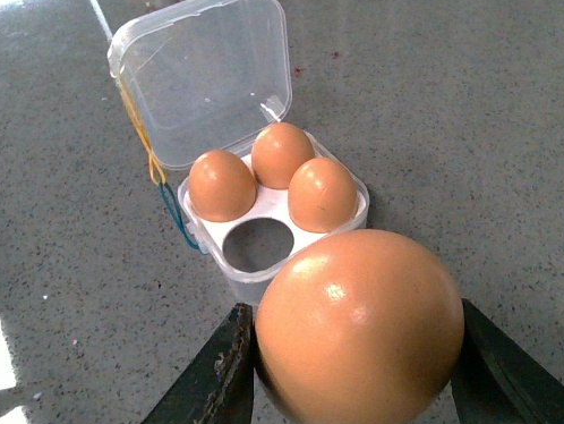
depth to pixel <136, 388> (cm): 24.7
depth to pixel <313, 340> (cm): 7.8
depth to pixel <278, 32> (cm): 26.8
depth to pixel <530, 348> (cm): 23.0
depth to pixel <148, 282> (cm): 29.4
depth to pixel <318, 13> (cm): 52.6
